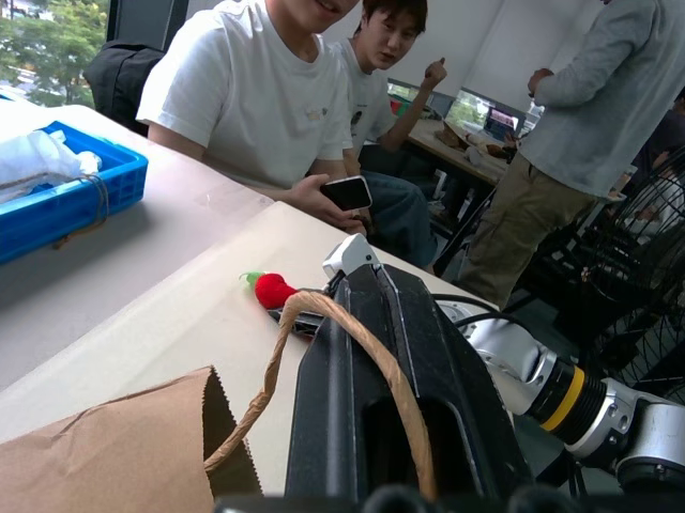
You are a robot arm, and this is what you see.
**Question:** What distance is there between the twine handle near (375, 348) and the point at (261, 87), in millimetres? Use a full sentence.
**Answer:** Going straight from the twine handle near (375, 348) to the point at (261, 87) covers 819 millimetres.

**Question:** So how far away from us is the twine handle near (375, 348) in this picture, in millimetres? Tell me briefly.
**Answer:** The depth at the twine handle near (375, 348) is 61 millimetres.

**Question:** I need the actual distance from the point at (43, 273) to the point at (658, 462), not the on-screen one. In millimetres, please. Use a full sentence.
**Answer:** A string stretched from the point at (43, 273) to the point at (658, 462) would measure 530 millimetres.

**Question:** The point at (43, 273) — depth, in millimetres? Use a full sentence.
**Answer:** Seen from the camera, the point at (43, 273) lies at a depth of 388 millimetres.

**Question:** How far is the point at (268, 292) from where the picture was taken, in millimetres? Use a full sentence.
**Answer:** From the viewpoint of this photo, the point at (268, 292) is 446 millimetres away.

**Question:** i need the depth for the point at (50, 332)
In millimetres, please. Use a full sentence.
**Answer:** In this image, the depth of the point at (50, 332) is roughly 339 millimetres.

